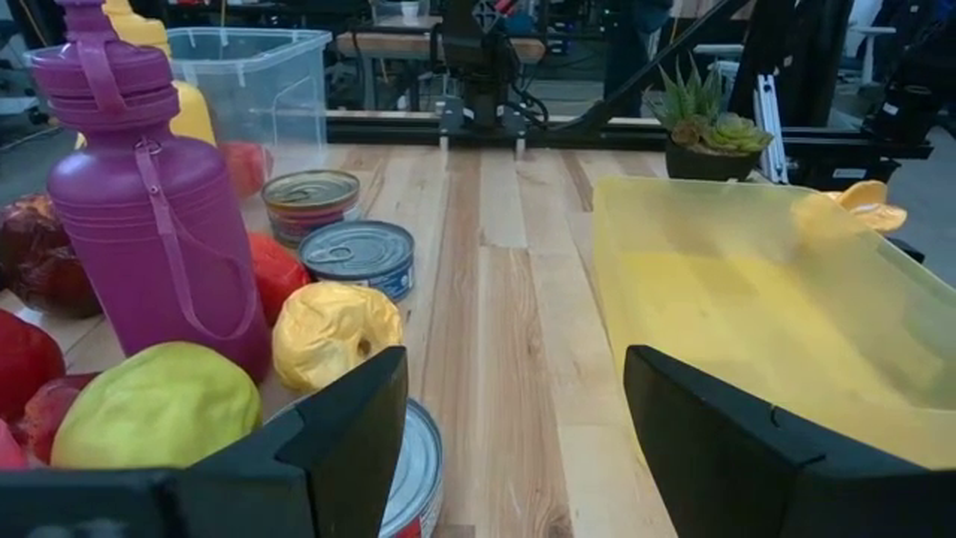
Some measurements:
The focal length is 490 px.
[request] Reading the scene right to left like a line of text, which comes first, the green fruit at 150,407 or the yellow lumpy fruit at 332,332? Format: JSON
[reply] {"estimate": "the yellow lumpy fruit"}
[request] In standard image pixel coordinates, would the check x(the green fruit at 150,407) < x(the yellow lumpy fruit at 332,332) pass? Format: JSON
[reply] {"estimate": "yes"}
